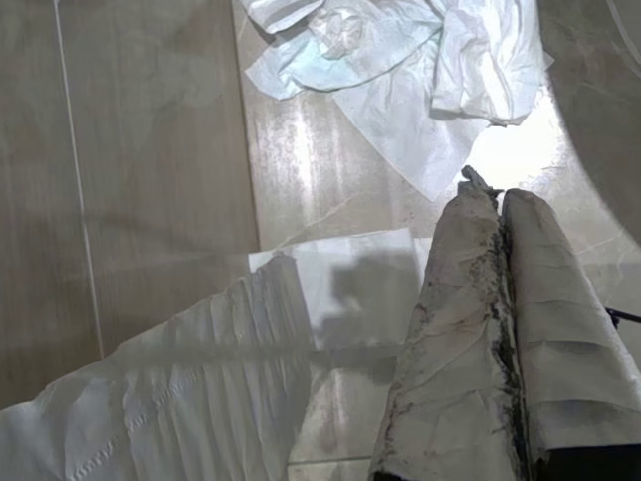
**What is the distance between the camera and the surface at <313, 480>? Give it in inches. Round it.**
25 inches.

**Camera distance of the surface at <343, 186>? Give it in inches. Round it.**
24 inches.

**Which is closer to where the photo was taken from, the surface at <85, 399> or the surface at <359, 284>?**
The surface at <85, 399>.

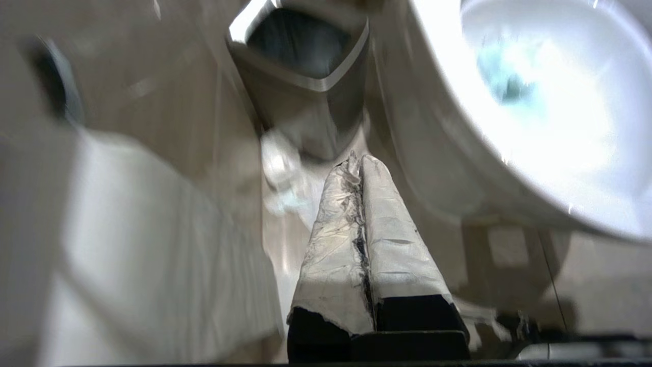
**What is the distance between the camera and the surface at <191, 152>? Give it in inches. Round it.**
18 inches.

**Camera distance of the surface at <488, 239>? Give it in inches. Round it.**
28 inches.

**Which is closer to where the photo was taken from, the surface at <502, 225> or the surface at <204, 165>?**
The surface at <204, 165>.

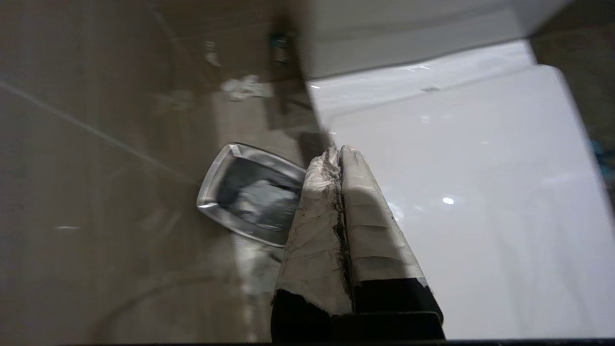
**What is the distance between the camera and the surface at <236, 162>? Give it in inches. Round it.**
27 inches.

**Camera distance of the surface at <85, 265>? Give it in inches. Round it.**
12 inches.

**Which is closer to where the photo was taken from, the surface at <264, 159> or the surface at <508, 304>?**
The surface at <508, 304>.

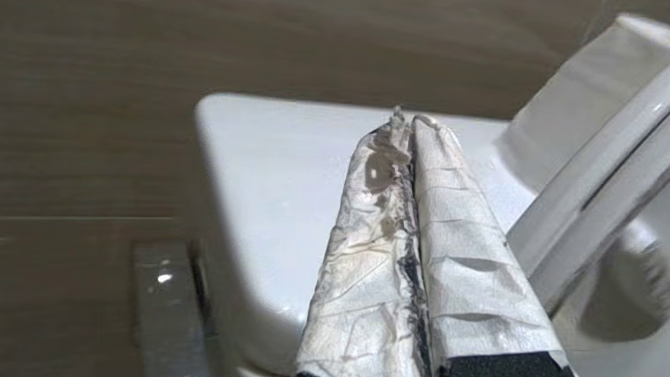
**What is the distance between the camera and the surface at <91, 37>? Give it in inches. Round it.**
15 inches.

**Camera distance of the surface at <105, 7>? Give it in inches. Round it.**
15 inches.

